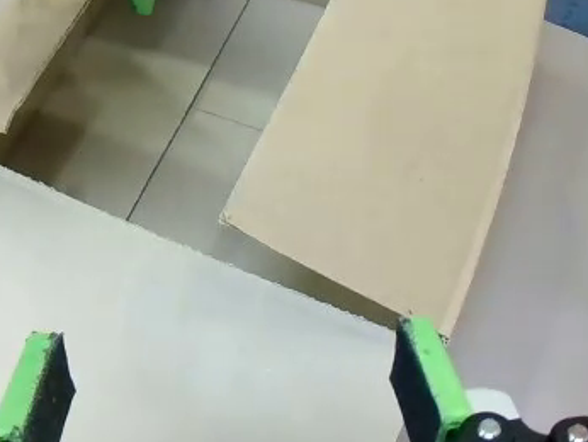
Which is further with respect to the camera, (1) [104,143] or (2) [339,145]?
(1) [104,143]

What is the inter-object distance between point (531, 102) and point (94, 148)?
33.7 centimetres

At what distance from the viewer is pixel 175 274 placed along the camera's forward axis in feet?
1.023

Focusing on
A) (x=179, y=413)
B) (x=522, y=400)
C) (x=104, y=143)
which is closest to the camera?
(x=179, y=413)

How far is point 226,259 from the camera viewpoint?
1.359 ft

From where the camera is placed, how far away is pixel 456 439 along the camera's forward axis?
0.100 m

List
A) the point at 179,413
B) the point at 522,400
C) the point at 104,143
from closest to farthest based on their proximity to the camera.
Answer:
the point at 179,413 → the point at 522,400 → the point at 104,143

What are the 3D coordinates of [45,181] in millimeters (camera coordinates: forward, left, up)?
(444, 190, 29)

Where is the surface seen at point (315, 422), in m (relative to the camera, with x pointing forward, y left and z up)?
(0.284, -0.012, -0.096)

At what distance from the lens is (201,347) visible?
0.978ft

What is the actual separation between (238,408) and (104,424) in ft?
0.221

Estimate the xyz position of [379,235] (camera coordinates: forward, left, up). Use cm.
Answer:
(29.1, -4.1, -0.7)

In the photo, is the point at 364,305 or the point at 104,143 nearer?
the point at 364,305

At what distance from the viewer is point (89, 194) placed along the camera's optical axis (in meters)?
0.437

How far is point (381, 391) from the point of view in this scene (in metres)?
0.288

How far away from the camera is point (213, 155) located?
1.452 feet

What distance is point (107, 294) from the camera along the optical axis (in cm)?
31.0

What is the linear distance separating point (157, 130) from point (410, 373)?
35.9 cm

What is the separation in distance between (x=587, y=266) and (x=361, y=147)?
21.1cm

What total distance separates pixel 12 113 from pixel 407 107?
205 mm

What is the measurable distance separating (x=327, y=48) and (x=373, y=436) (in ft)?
0.633

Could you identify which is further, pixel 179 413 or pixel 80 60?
pixel 80 60

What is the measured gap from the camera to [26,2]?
35.4 cm
